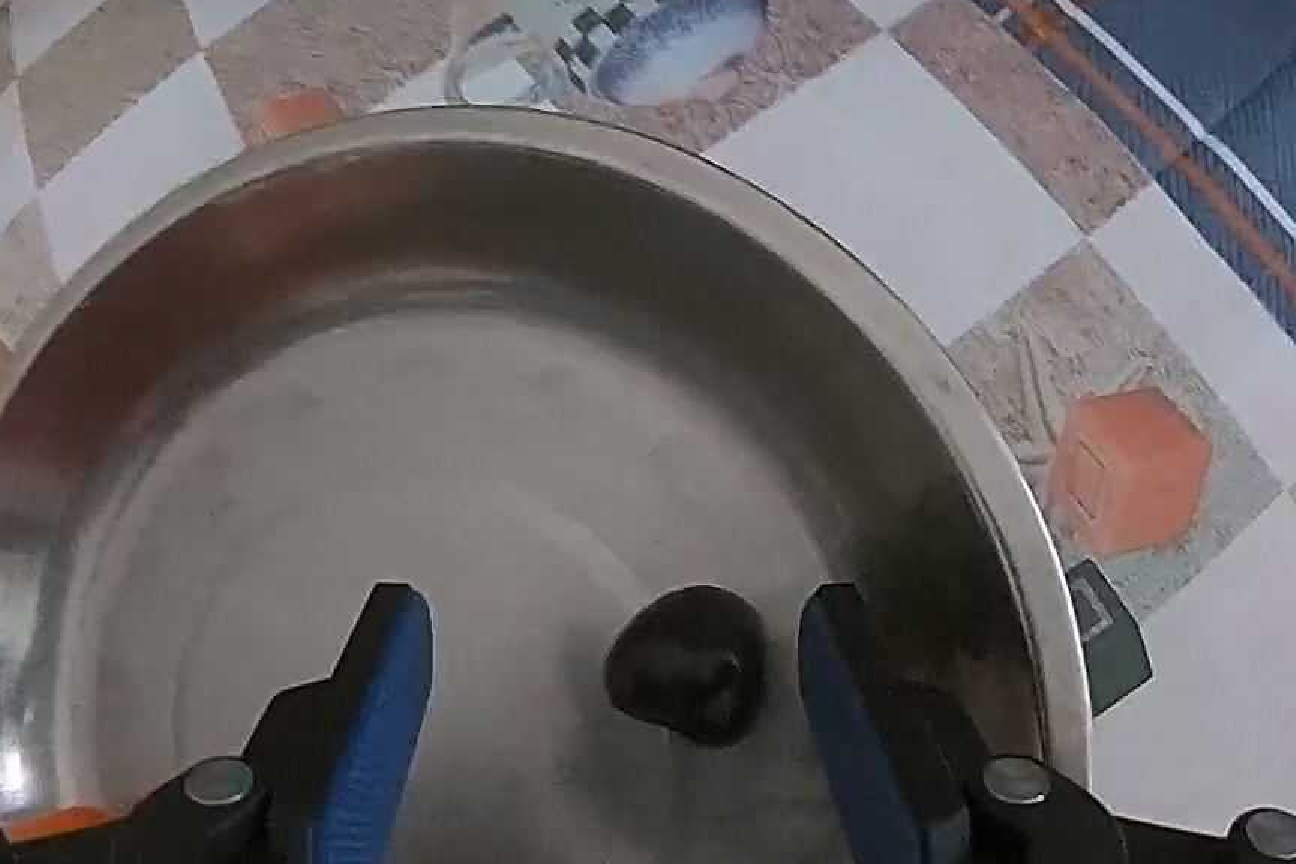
(1) What width must the gripper clear to close on the dark fruit located at (683, 663)?
1: 106mm 2: 51mm 3: 25mm 4: 12mm
Solution: 3
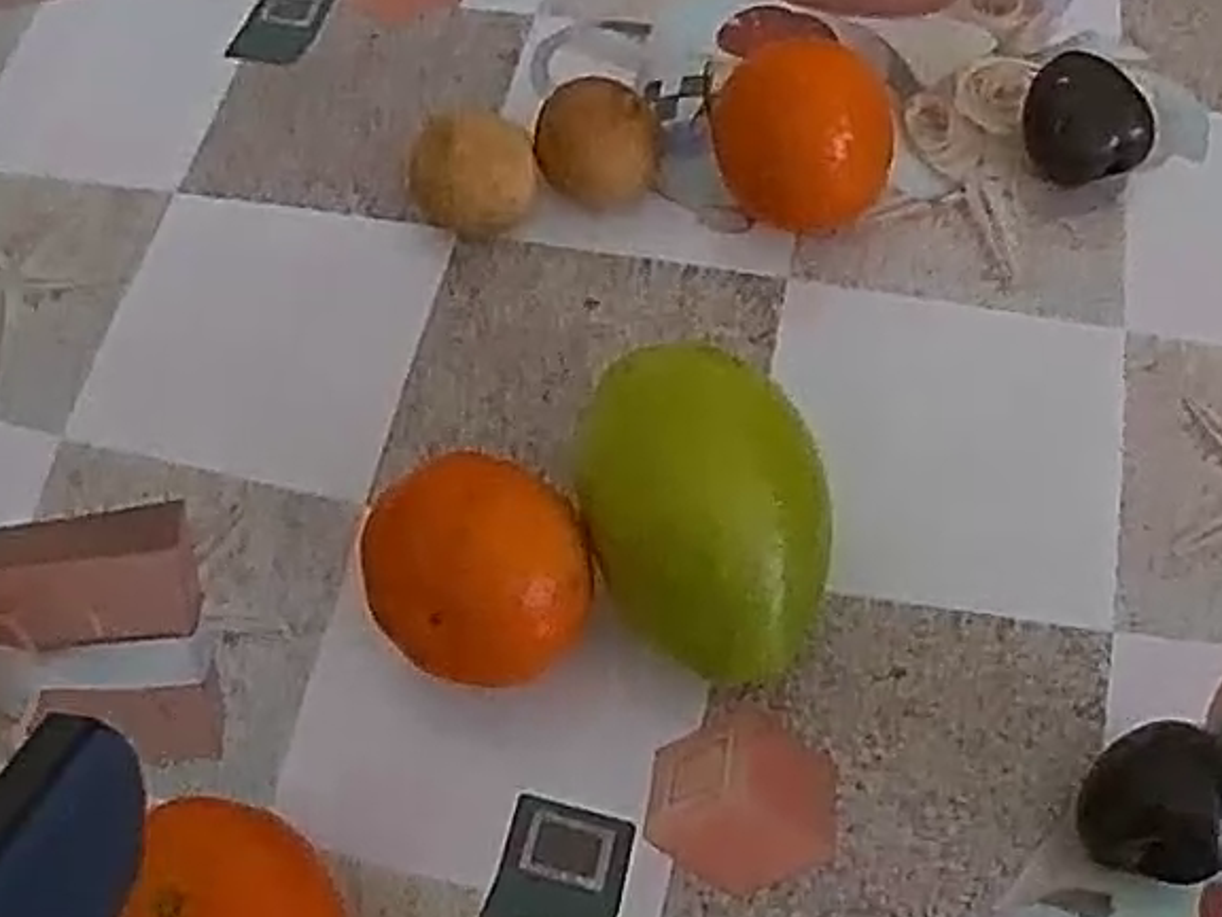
(2) What width must the gripper clear to close on the green fruit located at (705, 482)?
1: 37mm 2: 80mm 3: 8mm 4: 17mm
Solution: 1
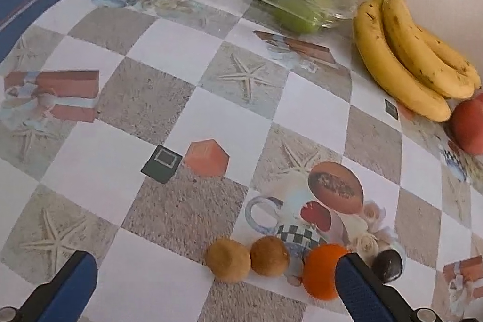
(3) What width must the gripper clear to close on the small brown fruit located at (270, 259)?
Solution: 24mm.
